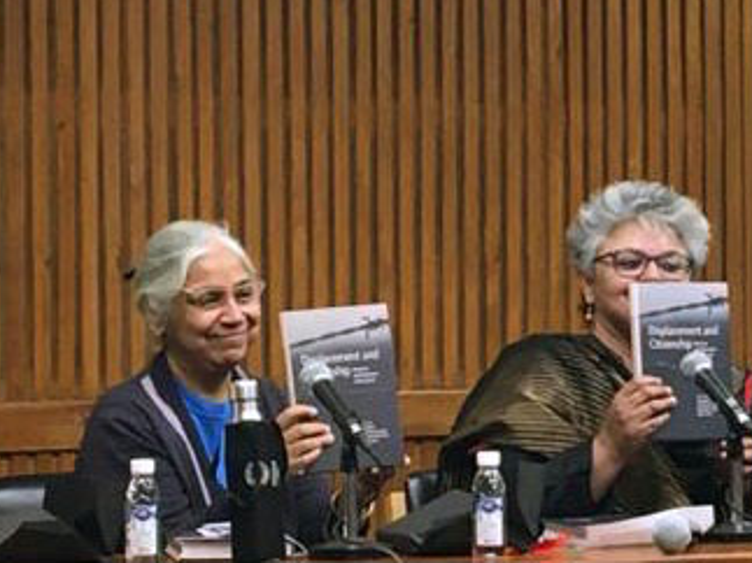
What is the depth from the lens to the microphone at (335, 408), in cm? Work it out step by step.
Opposite edges: (305, 361), (367, 445)
Real size parallel to the image plane: about 20.0 cm
Apparent size = sqrt((367 - 305)^2 + (445 - 361)^2) = 104 px
Focal length: about 2220 px
Distance = focal length * real size / apparent size = 2220 * 20.0 / 104 = 426.9 cm
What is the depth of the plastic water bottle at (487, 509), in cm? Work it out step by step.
Opposite edges: (489, 450), (489, 556)
Real size parallel to the image plane: about 20.4 cm
Apparent size = 556 - 450 = 106 px
Distance = focal length * real size / apparent size = 2220 * 20.4 / 106 = 427.2 cm
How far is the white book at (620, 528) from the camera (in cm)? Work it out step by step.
Opposite edges: (546, 531), (713, 510)
Real size parallel to the image plane: about 33.9 cm
Apparent size = sqrt((713 - 546)^2 + (531 - 510)^2) = 168 px
Distance = focal length * real size / apparent size = 2220 * 33.9 / 168 = 448.0 cm
